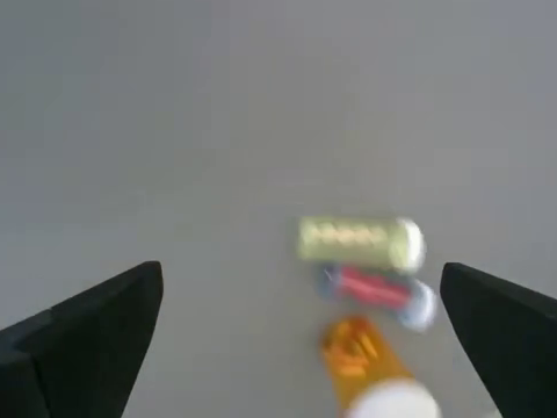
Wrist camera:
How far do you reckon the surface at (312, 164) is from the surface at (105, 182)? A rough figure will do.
Taking depth into account, the surface at (312, 164) and the surface at (105, 182) are 12 cm apart.

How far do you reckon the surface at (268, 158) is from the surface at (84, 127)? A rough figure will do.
Taking depth into account, the surface at (268, 158) and the surface at (84, 127) are 10 cm apart.

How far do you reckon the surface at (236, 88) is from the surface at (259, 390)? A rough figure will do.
Taking depth into account, the surface at (236, 88) and the surface at (259, 390) are 22 cm apart.

